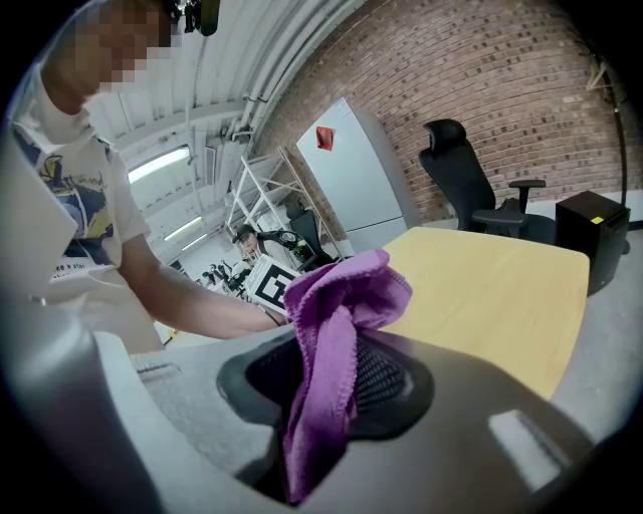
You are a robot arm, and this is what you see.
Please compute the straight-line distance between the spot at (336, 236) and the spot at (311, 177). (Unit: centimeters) 92
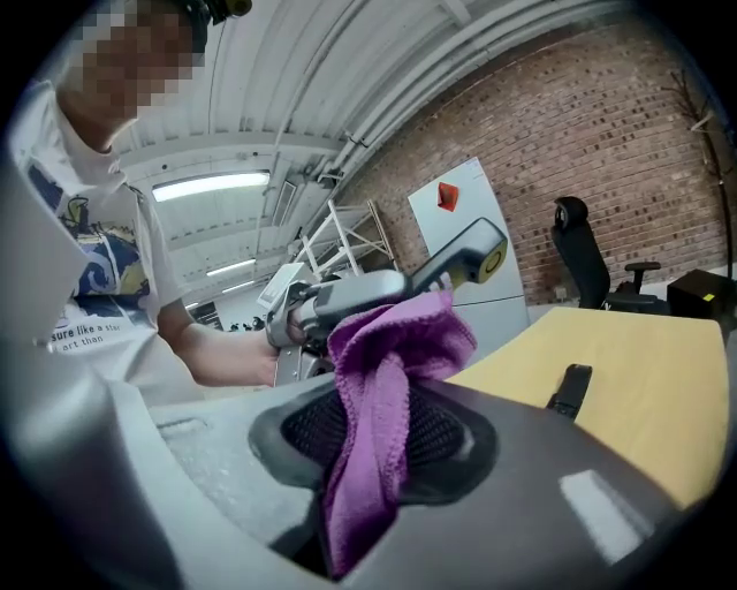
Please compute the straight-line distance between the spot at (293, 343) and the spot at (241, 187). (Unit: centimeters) 282
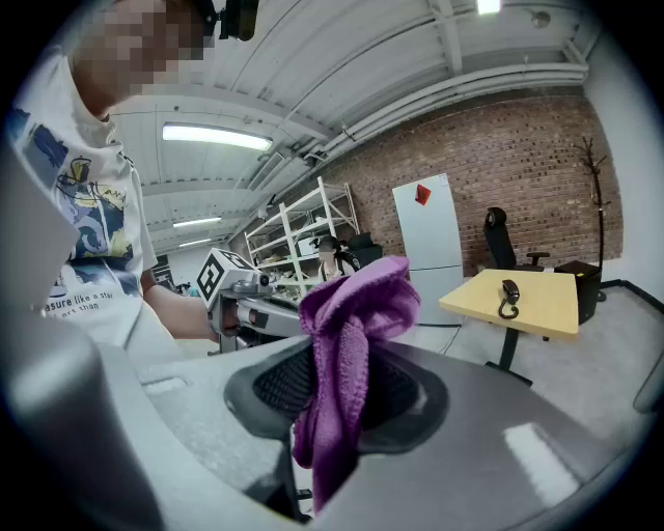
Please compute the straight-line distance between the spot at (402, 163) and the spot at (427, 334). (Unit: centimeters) 207
